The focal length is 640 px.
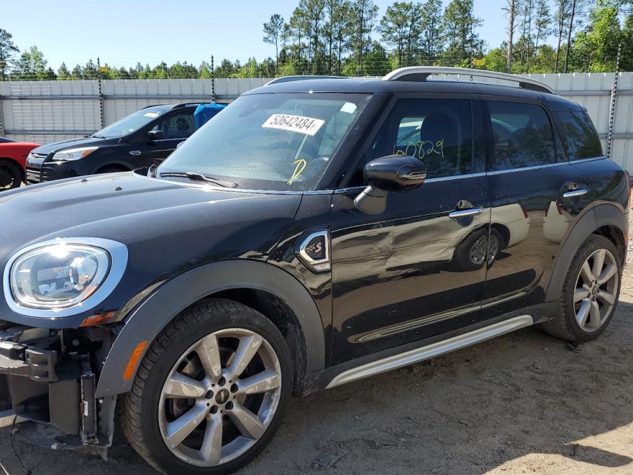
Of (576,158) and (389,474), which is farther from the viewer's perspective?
(576,158)

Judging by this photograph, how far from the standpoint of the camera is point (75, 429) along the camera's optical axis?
2511 mm

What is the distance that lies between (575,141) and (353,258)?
8.03ft

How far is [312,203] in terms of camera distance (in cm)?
315

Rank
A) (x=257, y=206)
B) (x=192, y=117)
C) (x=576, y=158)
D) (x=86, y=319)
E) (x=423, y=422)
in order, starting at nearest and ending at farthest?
1. (x=86, y=319)
2. (x=257, y=206)
3. (x=423, y=422)
4. (x=576, y=158)
5. (x=192, y=117)

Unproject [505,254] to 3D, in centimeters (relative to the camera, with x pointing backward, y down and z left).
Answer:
(-404, 11, -117)

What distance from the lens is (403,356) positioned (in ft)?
11.8

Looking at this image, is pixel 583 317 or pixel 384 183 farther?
pixel 583 317

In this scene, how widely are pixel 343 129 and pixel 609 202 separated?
97.1 inches

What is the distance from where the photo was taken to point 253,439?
3009 mm

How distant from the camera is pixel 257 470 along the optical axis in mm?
3017

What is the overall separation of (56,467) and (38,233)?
113cm

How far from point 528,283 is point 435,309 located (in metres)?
0.94

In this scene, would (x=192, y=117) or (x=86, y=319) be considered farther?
(x=192, y=117)

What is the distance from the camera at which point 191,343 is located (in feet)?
8.81

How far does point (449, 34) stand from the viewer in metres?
61.8

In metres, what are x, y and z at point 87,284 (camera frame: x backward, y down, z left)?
(-2.52, 0.19, 0.92)

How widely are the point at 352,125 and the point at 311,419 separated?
1639 millimetres

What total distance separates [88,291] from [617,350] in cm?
402

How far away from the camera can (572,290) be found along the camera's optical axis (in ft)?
15.3

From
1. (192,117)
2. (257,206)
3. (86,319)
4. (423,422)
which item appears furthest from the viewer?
(192,117)

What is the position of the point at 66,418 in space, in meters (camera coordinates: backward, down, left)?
(-2.49, 0.72, 1.00)

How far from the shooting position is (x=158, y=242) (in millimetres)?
2688
